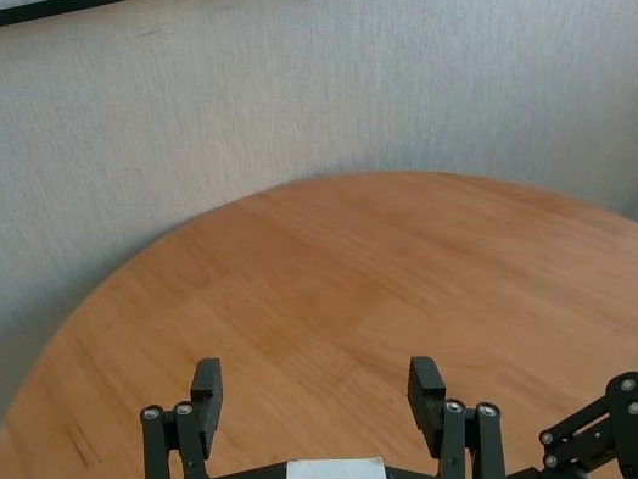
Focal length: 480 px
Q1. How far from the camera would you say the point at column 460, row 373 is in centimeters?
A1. approx. 35.5 centimeters

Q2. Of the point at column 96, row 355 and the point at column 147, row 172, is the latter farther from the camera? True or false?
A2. true

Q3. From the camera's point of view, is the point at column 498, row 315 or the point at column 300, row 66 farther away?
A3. the point at column 300, row 66

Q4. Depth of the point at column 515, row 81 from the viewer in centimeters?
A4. approx. 71.8 centimeters

